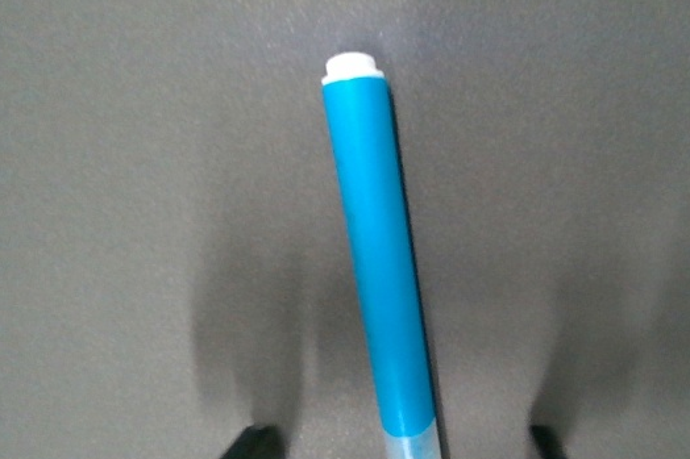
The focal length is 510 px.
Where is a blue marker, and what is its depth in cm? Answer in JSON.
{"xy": [356, 91], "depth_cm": 11.3}
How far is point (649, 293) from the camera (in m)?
0.141
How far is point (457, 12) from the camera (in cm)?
12.5
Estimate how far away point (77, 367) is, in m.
0.144
